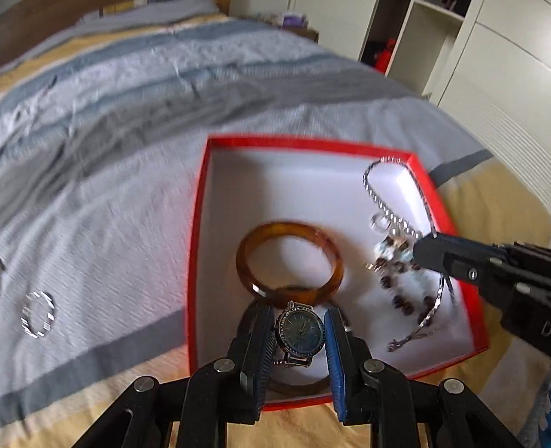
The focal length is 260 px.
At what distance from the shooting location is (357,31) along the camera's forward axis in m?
1.16

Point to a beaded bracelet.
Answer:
(398, 302)

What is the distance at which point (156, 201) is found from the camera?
0.22 meters

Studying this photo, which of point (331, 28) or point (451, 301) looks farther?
point (331, 28)

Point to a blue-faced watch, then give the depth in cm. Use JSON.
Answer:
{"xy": [300, 331], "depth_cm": 10.9}

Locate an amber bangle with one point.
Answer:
(250, 240)

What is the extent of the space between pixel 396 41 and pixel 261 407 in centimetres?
175.6

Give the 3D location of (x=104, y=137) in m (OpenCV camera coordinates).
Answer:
(-0.227, -0.118, 0.284)

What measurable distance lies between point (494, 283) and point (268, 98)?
0.37 m

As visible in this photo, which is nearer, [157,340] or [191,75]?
[157,340]

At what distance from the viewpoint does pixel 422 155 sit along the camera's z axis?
30.9 cm

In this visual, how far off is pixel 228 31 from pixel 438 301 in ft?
3.20

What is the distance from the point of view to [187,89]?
1.238 feet

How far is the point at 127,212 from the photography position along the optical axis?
212 mm

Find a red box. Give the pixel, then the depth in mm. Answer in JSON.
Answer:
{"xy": [195, 230], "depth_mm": 169}

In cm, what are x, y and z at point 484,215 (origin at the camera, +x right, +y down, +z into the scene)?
(26.0, -1.7, 25.6)

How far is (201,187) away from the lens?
0.19 metres

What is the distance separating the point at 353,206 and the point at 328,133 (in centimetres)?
12.0

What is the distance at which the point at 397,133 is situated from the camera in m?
0.34

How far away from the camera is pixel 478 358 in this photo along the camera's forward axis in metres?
0.15
